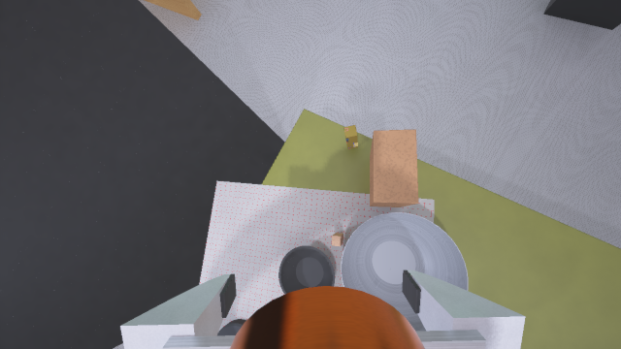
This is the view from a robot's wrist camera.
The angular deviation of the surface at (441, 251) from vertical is 33 degrees.
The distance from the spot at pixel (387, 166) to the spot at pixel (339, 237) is 144mm.
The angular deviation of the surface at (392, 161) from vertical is 90 degrees.
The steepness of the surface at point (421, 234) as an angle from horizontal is 51 degrees.
